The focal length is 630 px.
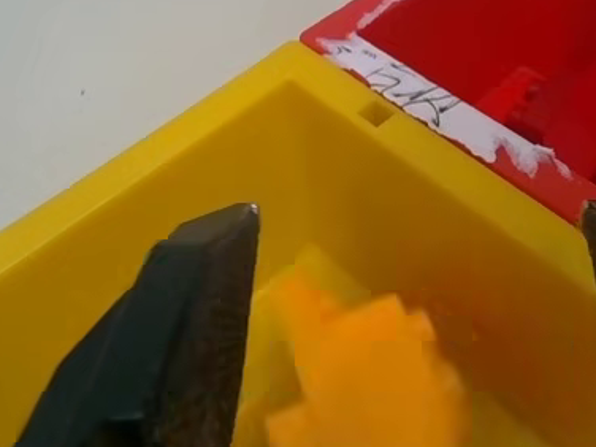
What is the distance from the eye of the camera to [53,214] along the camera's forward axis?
133 millimetres

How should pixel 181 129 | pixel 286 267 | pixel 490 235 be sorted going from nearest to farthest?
1. pixel 490 235
2. pixel 181 129
3. pixel 286 267

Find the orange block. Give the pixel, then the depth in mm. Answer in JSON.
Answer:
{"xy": [363, 419], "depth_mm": 126}

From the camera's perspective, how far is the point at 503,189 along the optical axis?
0.121m

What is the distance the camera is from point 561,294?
0.114 m

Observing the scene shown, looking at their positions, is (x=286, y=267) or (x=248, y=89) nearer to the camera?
(x=248, y=89)

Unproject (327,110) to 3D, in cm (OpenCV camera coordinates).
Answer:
(0.7, -2.6, 14.0)

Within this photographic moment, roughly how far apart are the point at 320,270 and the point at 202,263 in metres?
0.120

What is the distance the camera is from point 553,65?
0.212 m

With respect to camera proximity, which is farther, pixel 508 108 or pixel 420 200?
pixel 508 108

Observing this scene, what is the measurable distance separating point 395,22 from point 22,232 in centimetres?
10.1

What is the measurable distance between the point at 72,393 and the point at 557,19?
0.649 feet

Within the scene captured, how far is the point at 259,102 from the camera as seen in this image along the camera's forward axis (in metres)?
0.144

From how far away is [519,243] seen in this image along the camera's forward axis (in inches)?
4.54

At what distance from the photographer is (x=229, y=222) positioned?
0.313ft

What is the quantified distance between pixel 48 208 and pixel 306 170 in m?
0.063

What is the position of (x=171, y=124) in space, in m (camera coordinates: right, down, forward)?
(-0.028, -0.022, 0.142)

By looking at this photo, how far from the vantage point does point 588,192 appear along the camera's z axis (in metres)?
0.119
